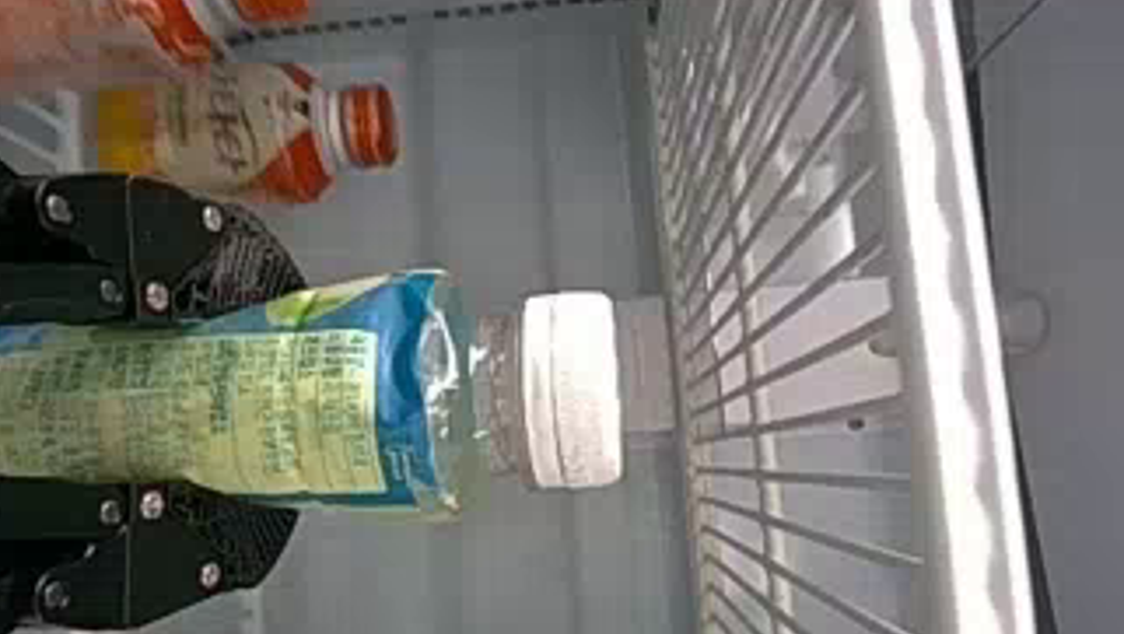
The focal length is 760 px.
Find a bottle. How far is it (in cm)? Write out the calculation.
Position in the image: (239, 131)
Opposite edges: (96, 133), (397, 133)
Size in pixels = 397 − 96 = 301 px
Physical size ≈ 13.1 cm
Depth = focal length × physical size ÷ size in pixels = 760 × 13.1 ÷ 301 = 33.1 cm
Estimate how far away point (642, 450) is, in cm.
48.4
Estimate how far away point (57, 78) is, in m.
0.238
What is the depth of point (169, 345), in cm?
14.6
